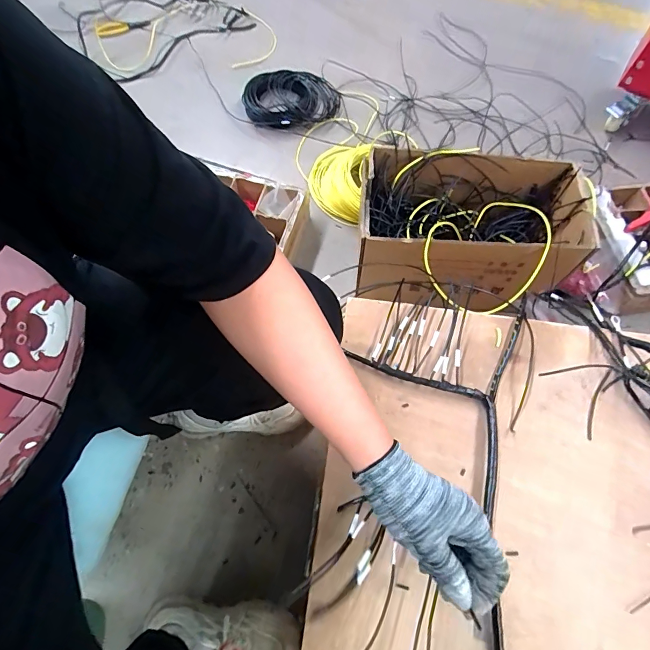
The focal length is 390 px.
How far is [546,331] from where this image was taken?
533 mm

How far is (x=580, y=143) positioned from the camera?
1.055m

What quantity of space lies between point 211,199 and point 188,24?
1.365m

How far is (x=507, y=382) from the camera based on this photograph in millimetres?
509

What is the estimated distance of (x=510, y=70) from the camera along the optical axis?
1193 millimetres

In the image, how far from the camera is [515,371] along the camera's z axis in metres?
0.519

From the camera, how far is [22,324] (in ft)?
0.700

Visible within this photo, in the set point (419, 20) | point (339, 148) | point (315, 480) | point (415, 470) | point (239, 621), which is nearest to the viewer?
point (415, 470)

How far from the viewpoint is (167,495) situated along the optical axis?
0.733 meters

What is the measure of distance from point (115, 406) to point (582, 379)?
0.570 m

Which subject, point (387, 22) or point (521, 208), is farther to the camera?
point (387, 22)

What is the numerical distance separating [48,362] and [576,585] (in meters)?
0.539

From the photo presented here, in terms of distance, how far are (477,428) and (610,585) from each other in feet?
0.665

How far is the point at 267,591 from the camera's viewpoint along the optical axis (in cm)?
66.2

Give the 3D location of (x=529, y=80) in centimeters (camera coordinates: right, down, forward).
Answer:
(62.4, -74.5, 119.9)

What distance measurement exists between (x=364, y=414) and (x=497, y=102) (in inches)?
43.86

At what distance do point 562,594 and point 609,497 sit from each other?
0.122 meters

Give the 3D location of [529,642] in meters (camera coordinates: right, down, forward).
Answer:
(0.211, 0.327, 0.405)

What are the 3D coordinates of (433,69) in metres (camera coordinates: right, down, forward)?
(0.328, -0.770, 1.185)

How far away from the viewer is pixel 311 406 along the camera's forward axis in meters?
0.332

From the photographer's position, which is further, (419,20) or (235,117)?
(419,20)

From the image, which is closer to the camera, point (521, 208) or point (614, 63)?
point (521, 208)

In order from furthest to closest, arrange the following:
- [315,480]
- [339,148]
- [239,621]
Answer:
[339,148] → [315,480] → [239,621]
